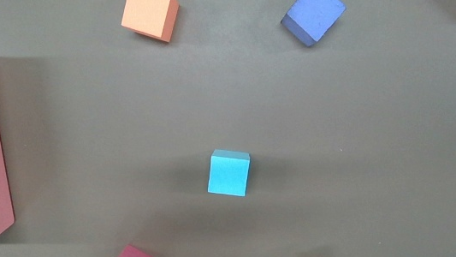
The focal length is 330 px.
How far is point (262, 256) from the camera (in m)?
0.609
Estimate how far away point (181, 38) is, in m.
0.527
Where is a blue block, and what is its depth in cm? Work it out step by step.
Location: (317, 9)
Opposite edges: (297, 0), (329, 27)
Apparent span = sqrt((329 - 297)^2 + (27 - 0)^2) = 42 px
True span ≈ 5.7 cm
Depth = focal length * true span / apparent span = 330 * 5.7 / 42 = 44.8 cm
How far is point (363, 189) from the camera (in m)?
0.569
